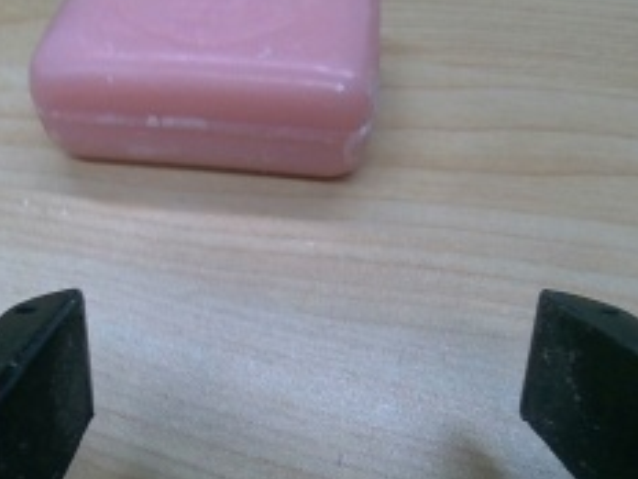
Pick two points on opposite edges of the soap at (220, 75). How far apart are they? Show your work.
Real size ≈ 7.6 cm
Edges: (31, 75), (378, 75)
Apparent size = 378 − 31 = 347 px
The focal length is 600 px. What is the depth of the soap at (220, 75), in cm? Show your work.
Distance from the camera = focal length × real size ÷ apparent size = 600 × 7.6 ÷ 347 = 13.1 cm
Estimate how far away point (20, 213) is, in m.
0.144
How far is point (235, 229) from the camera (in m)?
0.140
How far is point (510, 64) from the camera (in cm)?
16.8
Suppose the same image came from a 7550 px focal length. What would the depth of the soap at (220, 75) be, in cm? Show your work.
Distance from the camera = focal length × real size ÷ apparent size = 7550 × 7.6 ÷ 347 = 165.4 cm
